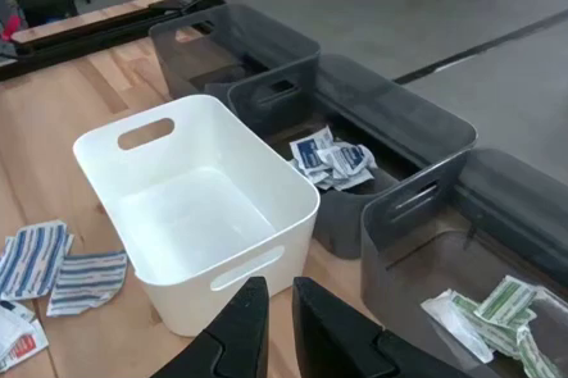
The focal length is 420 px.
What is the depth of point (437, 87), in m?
2.205
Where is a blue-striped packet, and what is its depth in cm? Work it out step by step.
Location: (92, 273)
Opposite edges: (56, 286), (123, 280)
Size in pixels = √((123 − 56)² + (286 − 280)²) = 67 px
Real size ≈ 5.7 cm
Depth = focal length × real size ÷ size in pixels = 420 × 5.7 ÷ 67 = 35.7 cm
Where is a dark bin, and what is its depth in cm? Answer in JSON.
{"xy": [480, 222], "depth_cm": 35.1}
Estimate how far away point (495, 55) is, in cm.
239.6
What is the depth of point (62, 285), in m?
0.350
